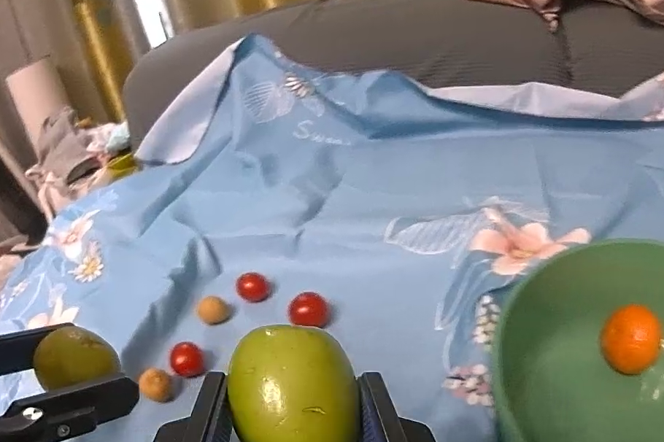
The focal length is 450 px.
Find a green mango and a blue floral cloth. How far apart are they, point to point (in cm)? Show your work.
Green mango: pixel (294, 402), depth ≈ 10.0 cm
Blue floral cloth: pixel (383, 195), depth ≈ 48.2 cm
Gap in the image plane ≈ 14.8 cm
Depth gap = 48.2 − 10.0 = 38.2 cm
Distance = √(gap in the image plane² + depth gap²) = √(14.8² + 38.2²) = 41.0 cm
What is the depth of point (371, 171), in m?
0.54
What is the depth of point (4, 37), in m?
1.10
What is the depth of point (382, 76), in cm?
56.5
